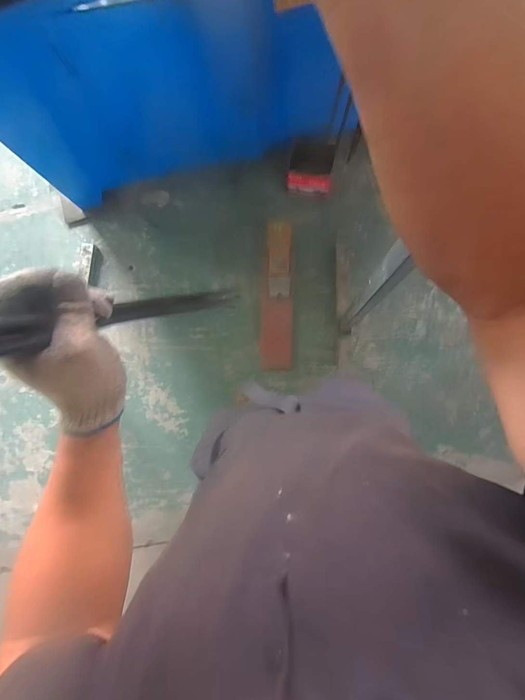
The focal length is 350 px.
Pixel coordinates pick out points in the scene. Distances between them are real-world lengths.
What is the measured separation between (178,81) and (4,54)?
1.821 ft

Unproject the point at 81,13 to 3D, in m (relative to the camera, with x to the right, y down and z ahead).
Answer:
(-0.584, -1.085, 1.135)

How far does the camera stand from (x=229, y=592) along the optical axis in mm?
207

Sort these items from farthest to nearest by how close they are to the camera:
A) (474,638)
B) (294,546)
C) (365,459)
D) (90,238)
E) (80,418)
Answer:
(90,238) → (80,418) → (365,459) → (294,546) → (474,638)

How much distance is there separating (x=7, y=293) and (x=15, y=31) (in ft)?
4.473

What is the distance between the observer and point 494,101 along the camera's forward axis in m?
0.144

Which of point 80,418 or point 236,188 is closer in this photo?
point 80,418

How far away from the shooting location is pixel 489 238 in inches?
7.13

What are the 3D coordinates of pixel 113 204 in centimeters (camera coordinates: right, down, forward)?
(-67.3, -66.0, 157.9)

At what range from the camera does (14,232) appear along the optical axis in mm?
1628

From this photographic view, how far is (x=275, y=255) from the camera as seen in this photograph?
143.3cm

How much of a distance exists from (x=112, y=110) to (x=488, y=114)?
1641 mm

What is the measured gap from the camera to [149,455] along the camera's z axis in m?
1.538

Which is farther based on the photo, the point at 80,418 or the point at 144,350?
the point at 144,350

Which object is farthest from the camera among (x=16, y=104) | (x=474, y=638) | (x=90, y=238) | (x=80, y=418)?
(x=90, y=238)

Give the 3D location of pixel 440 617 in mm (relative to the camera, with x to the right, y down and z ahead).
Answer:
(79, 118, 150)

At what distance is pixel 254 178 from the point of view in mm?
1517

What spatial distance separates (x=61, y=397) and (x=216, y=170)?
1493 millimetres

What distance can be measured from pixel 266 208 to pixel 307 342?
2.046ft

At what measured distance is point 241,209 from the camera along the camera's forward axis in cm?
158.1

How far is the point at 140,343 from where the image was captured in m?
1.576

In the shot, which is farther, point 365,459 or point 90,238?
point 90,238

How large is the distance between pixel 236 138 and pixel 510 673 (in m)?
1.671
